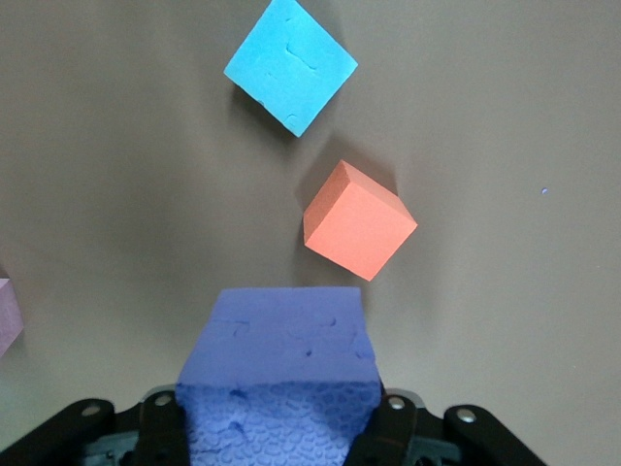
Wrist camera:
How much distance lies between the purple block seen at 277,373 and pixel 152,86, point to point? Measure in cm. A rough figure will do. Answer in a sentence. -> The purple block seen at 277,373 and pixel 152,86 sit about 26cm from each other.
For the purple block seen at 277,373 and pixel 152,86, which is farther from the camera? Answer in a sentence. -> Checking the purple block seen at 277,373 against pixel 152,86, the farther from the camera turns out to be pixel 152,86.
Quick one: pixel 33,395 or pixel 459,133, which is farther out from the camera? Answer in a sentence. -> Between pixel 459,133 and pixel 33,395, the object deeper in the scene is pixel 33,395.
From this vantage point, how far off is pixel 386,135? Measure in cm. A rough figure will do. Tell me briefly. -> The camera is separated from pixel 386,135 by 31cm.
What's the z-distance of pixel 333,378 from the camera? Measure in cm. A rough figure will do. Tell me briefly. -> The z-distance from the camera to pixel 333,378 is 11cm.
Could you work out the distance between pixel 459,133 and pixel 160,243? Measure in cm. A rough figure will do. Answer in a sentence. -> In the real scene, pixel 459,133 and pixel 160,243 are separated by 28cm, point to point.
